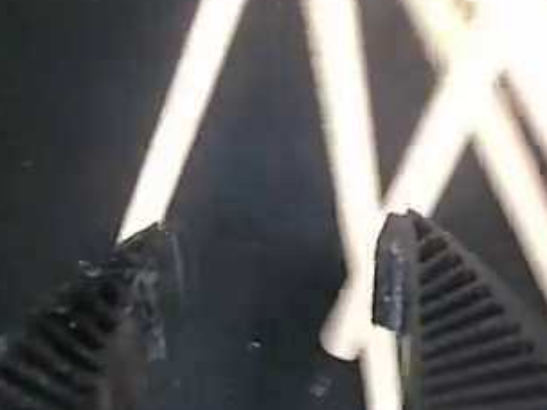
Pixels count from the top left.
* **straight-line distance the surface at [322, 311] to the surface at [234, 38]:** 5.6cm
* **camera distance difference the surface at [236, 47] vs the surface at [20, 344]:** 3.4cm
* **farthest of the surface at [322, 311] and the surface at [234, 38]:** The surface at [322, 311]
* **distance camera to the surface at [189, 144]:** 14.4cm
